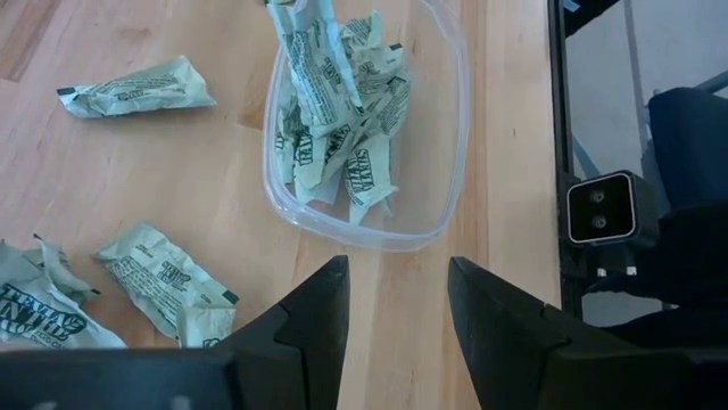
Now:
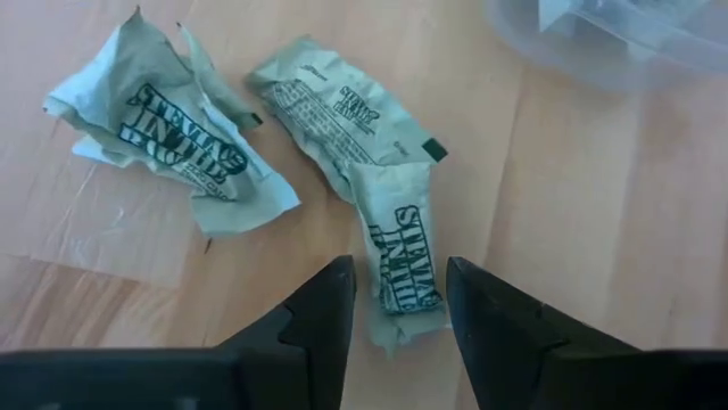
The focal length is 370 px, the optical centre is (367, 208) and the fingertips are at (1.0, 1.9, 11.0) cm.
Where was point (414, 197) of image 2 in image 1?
[218, 332]
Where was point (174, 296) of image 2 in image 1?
out of view
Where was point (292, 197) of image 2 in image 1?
[123, 342]
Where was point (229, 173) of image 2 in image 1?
[70, 333]
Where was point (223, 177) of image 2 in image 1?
[66, 335]
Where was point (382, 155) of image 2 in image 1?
[193, 303]
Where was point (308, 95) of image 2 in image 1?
[138, 268]
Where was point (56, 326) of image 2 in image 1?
out of view
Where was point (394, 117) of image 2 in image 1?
[201, 279]
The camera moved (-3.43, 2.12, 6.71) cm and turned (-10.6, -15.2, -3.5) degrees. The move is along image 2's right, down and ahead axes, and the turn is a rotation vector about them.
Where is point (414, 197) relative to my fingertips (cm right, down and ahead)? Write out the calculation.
In image 1: (218, 332)
Lens distortion: small
With the camera's turn undone = (218, 332) rotated by (10.6, 15.2, 3.5) degrees = (323, 248)
Shift in x = 323 - 414 = -91 px
Pixels from centre = 323 - 367 = -44 px
Depth = (focal length · move right - pixels from centre · move ahead) / shift = (370 · (-3.43) - (-44) · 6.71) / (-91) = (-1269.1 - (-295.24)) / (-91) = -973.86 / (-91) = 10.7 cm
Right of the camera = (x - centre x) · depth / focal length = (414 - 367) · 10.7 / 370 = 1.4 cm
Down from the camera = (y - centre y) · depth / focal length = (197 - 208) · 10.7 / 370 = -0.3 cm
Offset = (right, down, depth) - fingertips = (1.4, -0.3, 10.7) - (1.0, 1.9, 11.0) = (0.4, -2.2, -0.3) cm
Between the fingers? no
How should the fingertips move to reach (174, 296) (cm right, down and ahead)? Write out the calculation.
In image 1: out of view, so can't triangulate
Depth ≈ 10.1 cm
Right of the camera = (x - centre x) · depth / focal length = (174 - 367) · 10.1 / 370 = -5.3 cm
Down from the camera = (y - centre y) · depth / focal length = (296 - 208) · 10.1 / 370 = 2.4 cm
Offset = (right, down, depth) - fingertips = (-5.3, 2.4, 10.1) - (1.0, 1.9, 11.0) = (-6.3, 0.5, -0.9) cm
Between the fingers? no
